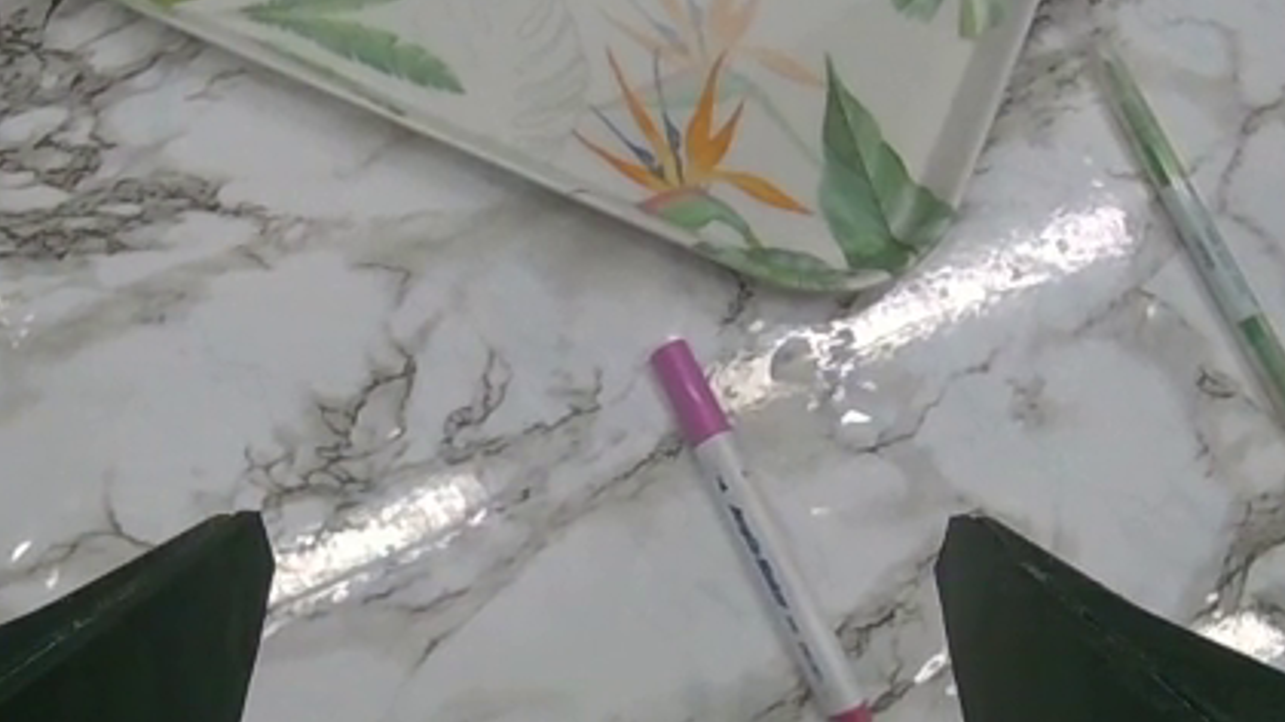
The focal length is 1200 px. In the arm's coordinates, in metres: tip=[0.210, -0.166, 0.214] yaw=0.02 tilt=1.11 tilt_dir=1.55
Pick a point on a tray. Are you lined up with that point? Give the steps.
Tray: at (744, 47)
Going straight down, the gripper lands at: (572, 626)
Offset right in the picture ≈ 0.052 m
Offset up in the picture ≈ 0.178 m
Picture right, in the arm's axes = (cos(yaw), sin(yaw)) = (cos(0.02), sin(0.02)) = (1.000, 0.020)
Picture up, in the arm's axes = (-sin(yaw), cos(yaw)) = (-0.020, 1.000)
Move = offset right × picture right + offset up × picture up = 0.052 × (1.000, 0.020) + 0.178 × (-0.020, 1.000) = (0.048, 0.179) m
Goal = tip + move = (0.210, -0.166) + (0.048, 0.179) = (0.258, 0.013) m
Distance to move = √(0.048² + 0.179²) = 0.185 m
Lined up (within 0.02 m)? 0.185 ≥ 0.02, so no
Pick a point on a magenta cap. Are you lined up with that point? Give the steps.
Magenta cap: at (683, 383)
Going straight down, the gripper lands at: (572, 626)
Offset right in the picture ≈ 0.031 m
Offset up in the picture ≈ 0.069 m
Picture right, in the arm's axes = (cos(yaw), sin(yaw)) = (cos(0.02), sin(0.02)) = (1.000, 0.020)
Picture up, in the arm's axes = (-sin(yaw), cos(yaw)) = (-0.020, 1.000)
Move = offset right × picture right + offset up × picture up = 0.031 × (1.000, 0.020) + 0.069 × (-0.020, 1.000) = (0.030, 0.070) m
Goal = tip + move = (0.210, -0.166) + (0.030, 0.070) = (0.240, -0.096) m
Distance to move = √(0.030² + 0.070²) = 0.076 m
Lined up (within 0.02 m)? 0.076 ≥ 0.02, so no
